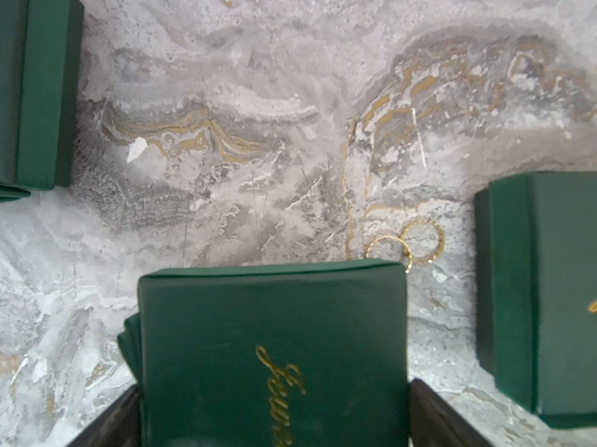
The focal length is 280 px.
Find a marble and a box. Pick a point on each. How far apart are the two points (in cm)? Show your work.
Marble: at (297, 112), depth ≈ 13.4 cm
Box: at (584, 241), depth ≈ 10.1 cm
Difference in the image plane ≈ 11.4 cm
Depth difference = 13.4 − 10.1 = 3.3 cm
Distance = √(difference in the image plane² + depth difference²) = √(11.4² + 3.3²) = 11.9 cm
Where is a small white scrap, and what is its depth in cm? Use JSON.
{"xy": [137, 147], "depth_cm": 13.5}
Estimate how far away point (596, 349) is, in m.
0.101
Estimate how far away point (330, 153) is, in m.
0.135
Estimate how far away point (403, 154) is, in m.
0.135
